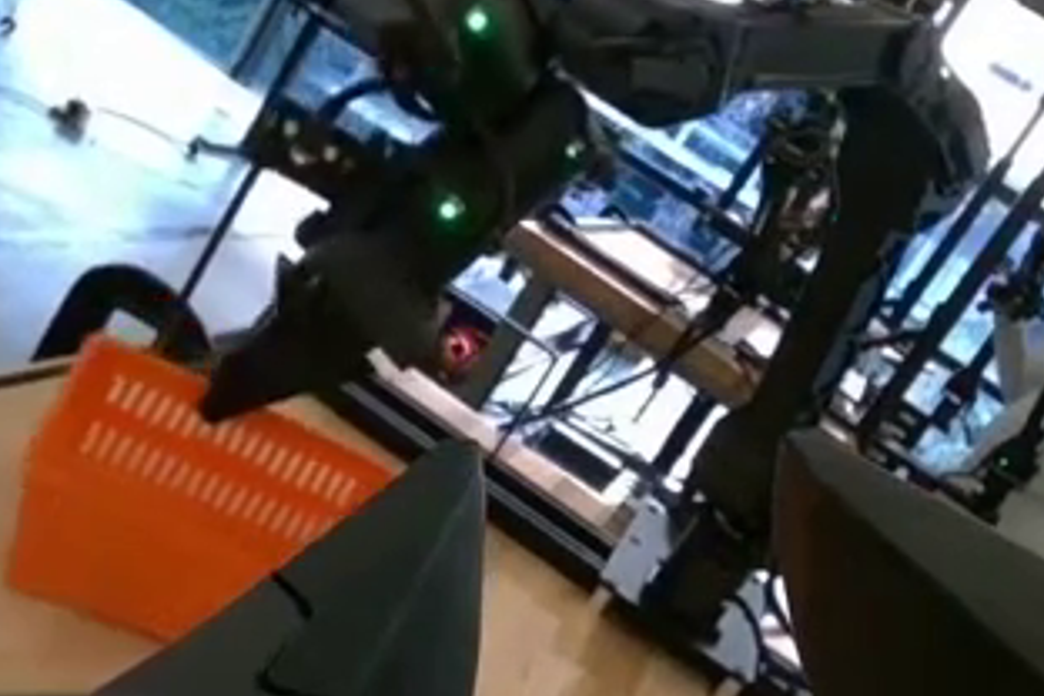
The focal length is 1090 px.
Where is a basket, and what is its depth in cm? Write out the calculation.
Position in the image: (225, 486)
Edges: (131, 628), (228, 422)
Apparent size = √((228 - 131)² + (628 - 422)²) = 228 px
Actual size ≈ 9.4 cm
Depth = focal length × actual size / apparent size = 1090 × 9.4 / 228 = 44.9 cm
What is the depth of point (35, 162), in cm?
350.7
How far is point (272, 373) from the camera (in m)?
0.456
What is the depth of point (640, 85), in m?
0.477
